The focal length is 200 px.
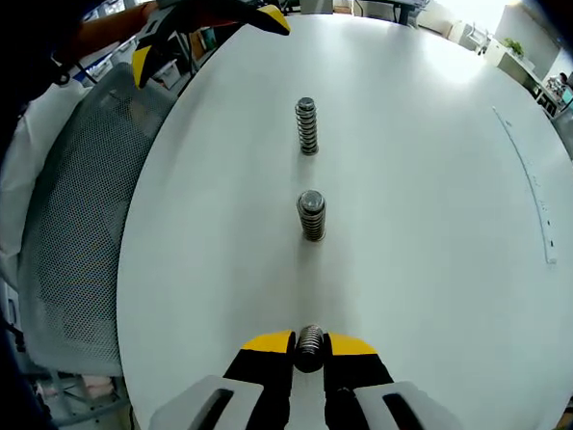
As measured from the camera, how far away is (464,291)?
118 mm

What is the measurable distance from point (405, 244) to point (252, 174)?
0.482 ft

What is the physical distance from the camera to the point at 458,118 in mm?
185

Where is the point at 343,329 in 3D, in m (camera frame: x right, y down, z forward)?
(0.041, 0.083, 0.128)

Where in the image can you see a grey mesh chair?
(73, 201)

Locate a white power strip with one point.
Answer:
[533,187]

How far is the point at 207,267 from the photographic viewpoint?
6.32 inches

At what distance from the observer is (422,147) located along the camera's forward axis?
6.81 inches

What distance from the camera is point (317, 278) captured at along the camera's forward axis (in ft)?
0.48

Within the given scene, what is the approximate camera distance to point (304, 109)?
0.442ft

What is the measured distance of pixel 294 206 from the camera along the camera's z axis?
0.551ft

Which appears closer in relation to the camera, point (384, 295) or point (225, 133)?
point (384, 295)

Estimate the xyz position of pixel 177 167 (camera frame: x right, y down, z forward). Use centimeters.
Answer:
(-12.6, -5.7, 20.8)

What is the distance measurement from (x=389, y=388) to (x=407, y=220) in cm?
13.7

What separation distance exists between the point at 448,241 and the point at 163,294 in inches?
10.48

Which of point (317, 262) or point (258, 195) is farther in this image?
point (258, 195)

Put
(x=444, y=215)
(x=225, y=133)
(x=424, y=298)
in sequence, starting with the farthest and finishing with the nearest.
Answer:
(x=225, y=133), (x=444, y=215), (x=424, y=298)

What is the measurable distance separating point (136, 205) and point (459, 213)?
0.35m

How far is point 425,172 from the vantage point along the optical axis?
163 mm
